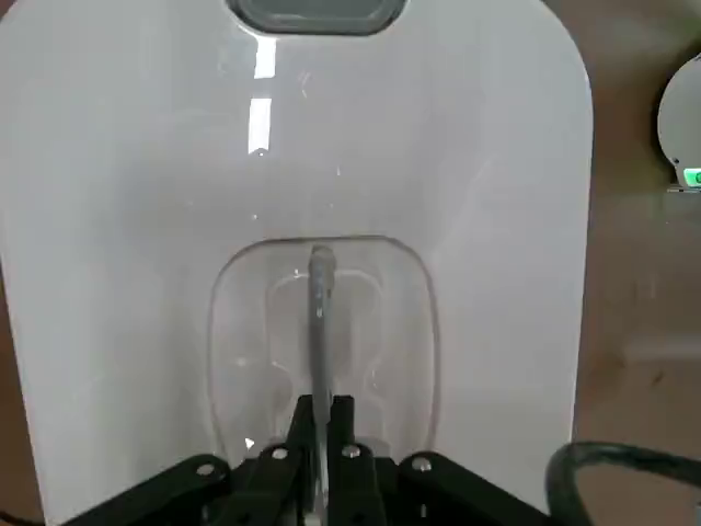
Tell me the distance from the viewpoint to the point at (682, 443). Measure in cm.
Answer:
69.2 cm
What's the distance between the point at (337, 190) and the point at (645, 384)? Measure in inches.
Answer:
27.3 in
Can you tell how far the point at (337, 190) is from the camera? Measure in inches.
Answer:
6.4 in
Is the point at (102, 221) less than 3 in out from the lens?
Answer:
Nope
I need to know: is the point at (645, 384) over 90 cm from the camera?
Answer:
Nope
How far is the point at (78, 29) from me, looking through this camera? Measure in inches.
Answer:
5.4 in
